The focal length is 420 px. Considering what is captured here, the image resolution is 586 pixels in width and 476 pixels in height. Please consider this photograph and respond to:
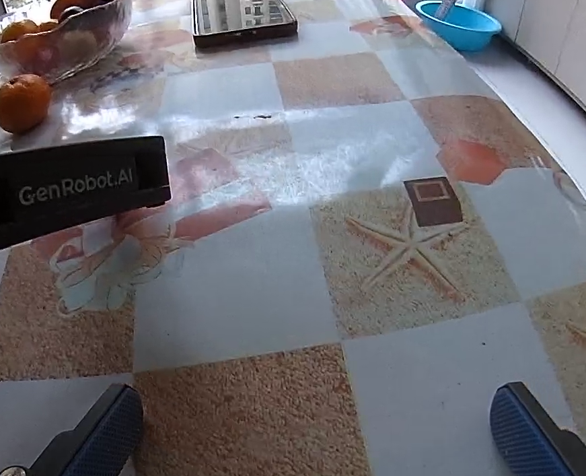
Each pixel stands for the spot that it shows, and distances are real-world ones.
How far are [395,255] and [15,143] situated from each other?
0.744 ft

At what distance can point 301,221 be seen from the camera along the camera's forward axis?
156 mm

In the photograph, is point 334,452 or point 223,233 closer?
point 334,452

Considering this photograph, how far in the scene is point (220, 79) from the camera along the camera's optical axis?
0.233 metres

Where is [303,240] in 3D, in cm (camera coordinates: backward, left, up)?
(-15.0, -0.4, -0.1)

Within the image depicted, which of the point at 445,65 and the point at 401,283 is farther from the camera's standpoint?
the point at 445,65

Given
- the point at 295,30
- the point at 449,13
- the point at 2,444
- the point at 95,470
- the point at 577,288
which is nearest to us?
the point at 95,470

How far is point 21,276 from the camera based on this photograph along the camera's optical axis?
144 millimetres

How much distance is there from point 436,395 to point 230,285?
0.075 metres

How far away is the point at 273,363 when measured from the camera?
0.120 meters

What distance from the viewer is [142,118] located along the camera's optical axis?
0.688ft

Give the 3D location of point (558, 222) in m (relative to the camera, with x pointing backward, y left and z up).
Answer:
(-0.149, -0.111, 0.009)

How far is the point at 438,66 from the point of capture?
236mm

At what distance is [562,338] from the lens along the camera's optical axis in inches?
4.53

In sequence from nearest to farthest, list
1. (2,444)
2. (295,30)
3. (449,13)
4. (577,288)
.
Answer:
(2,444), (577,288), (295,30), (449,13)

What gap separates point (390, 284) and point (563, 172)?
0.118 metres

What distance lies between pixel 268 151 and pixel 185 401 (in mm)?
115

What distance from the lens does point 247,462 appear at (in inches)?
3.95

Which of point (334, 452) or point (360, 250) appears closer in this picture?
point (334, 452)

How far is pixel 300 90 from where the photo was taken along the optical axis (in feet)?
0.718

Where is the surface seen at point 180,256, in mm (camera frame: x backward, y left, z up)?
(-148, 41, -6)

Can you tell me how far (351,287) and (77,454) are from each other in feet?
0.319

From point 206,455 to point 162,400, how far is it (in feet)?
0.072
